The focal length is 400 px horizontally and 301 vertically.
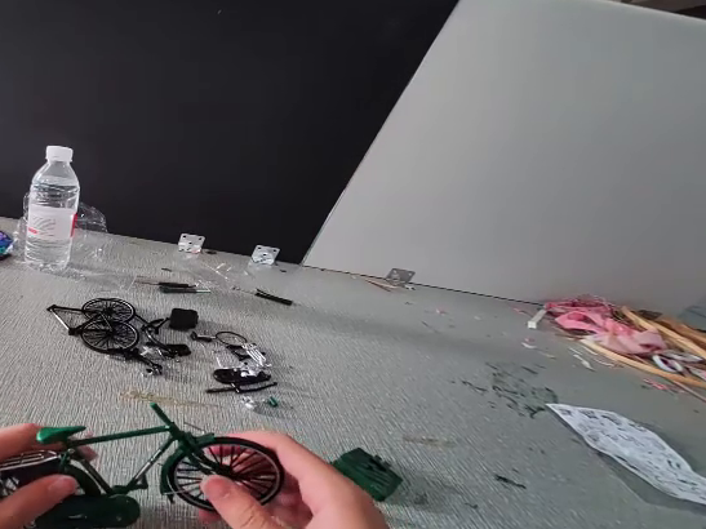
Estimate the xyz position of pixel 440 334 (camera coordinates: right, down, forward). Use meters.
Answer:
(0.122, 0.148, 0.768)

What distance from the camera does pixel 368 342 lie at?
63.0cm

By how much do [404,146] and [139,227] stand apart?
1.589ft

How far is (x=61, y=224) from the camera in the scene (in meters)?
0.433

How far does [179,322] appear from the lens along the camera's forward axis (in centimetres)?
45.9

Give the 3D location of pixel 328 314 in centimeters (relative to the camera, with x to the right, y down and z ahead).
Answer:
(-3.6, 10.2, 67.0)

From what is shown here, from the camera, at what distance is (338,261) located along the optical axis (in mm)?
906

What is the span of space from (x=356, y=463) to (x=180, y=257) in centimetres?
48.8

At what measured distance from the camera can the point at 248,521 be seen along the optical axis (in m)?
0.202

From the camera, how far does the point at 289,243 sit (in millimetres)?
834

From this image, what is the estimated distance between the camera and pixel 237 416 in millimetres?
364

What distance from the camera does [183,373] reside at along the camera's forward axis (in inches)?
15.10

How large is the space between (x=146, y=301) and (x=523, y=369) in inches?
22.05

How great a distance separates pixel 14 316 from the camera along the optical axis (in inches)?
13.43

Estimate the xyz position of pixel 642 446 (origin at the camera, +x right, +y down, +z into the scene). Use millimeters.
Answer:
(291, 273, 645)

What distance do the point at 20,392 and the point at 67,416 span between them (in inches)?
2.03
